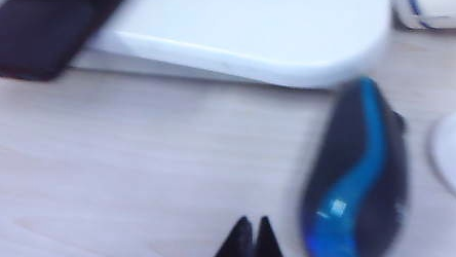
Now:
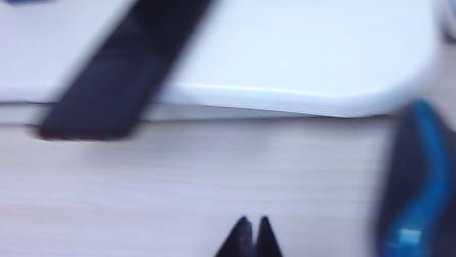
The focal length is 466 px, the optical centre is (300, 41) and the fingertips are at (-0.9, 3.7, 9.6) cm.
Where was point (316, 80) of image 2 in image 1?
[263, 46]
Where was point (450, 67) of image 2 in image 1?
[394, 51]
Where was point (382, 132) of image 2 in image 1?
[319, 106]
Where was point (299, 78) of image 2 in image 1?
[245, 42]
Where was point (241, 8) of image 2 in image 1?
out of view
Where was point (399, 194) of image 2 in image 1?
[333, 166]
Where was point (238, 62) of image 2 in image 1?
[183, 17]
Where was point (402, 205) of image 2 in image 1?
[335, 176]
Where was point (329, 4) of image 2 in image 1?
out of view
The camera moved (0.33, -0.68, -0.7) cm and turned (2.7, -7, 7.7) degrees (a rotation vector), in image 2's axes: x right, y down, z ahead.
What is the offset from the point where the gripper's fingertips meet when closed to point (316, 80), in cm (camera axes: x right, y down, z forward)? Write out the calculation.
Same point in image 1: (263, 46)
Lens distortion: small
With the camera's turn undone = (263, 46) rotated by (-2.7, 7, -7.7) degrees = (322, 69)
Shift in y = 69 − 80 = -11 px
Pixels from centre = 69 − 41 = 28 px
Depth = (focal length × move down − pixels from centre × move ahead) / shift = (466 × (-0.68) − 28 × (-0.7)) / (-11) = (-316.88 − (-19.6)) / (-11) = -297.28 / (-11) = 27.0 cm
Right of the camera = (x − centre x) × depth / focal length = (316 − 300) × 27.0 / 466 = 0.9 cm
Down from the camera = (y − centre y) × depth / focal length = (80 − 41) × 27.0 / 466 = 2.3 cm
Offset = (right, down, depth) − fingertips = (0.9, 2.3, 27.0) − (-0.9, 3.7, 9.6) = (1.8, -1.4, 17.4) cm
Would closing now pinch that exact spot? no
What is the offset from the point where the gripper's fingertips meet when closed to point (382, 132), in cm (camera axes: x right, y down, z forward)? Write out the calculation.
Same point in image 1: (319, 106)
Lens distortion: small, but there's too little parallax to triangulate reliably
Depth ≈ 30.0 cm
Right of the camera = (x − centre x) × depth / focal length = (382 − 300) × 30.0 / 466 = 5.3 cm
Down from the camera = (y − centre y) × depth / focal length = (132 − 41) × 30.0 / 466 = 5.9 cm
Offset = (right, down, depth) − fingertips = (5.3, 5.9, 30.0) − (-0.9, 3.7, 9.6) = (6.2, 2.2, 20.4) cm
Would closing now pinch that exact spot? no
